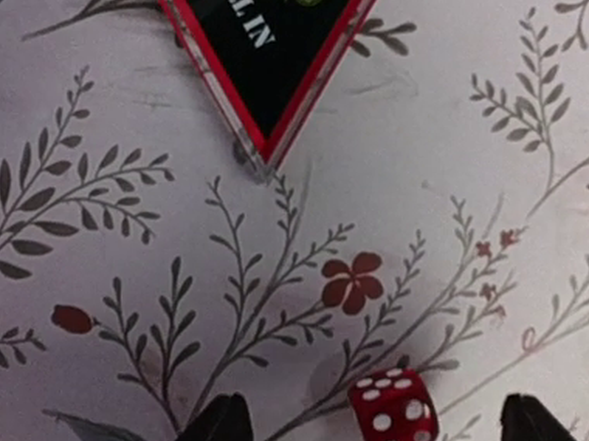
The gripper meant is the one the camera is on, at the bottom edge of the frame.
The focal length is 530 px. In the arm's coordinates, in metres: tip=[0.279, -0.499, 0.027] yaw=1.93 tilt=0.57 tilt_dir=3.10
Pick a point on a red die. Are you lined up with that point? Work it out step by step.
Red die: at (389, 399)
Going straight down, the gripper lands at: (372, 415)
Error right in the picture ~ 0.003 m
Error up in the picture ~ 0.003 m
Picture right, in the arm's axes = (cos(yaw), sin(yaw)) = (cos(1.93), sin(1.93)) = (-0.352, 0.936)
Picture up, in the arm's axes = (-sin(yaw), cos(yaw)) = (-0.936, -0.352)
Move = error right * picture right + error up * picture up = 0.003 * (-0.352, 0.936) + 0.003 * (-0.936, -0.352) = (-0.004, 0.002) m
New position = tip + move = (0.279, -0.499) + (-0.004, 0.002) = (0.275, -0.497) m
Length of the move = sqrt((-0.004)**2 + 0.002**2) = 0.004 m
Lined up (within 0.02 m)? 0.004 < 0.02, so yes
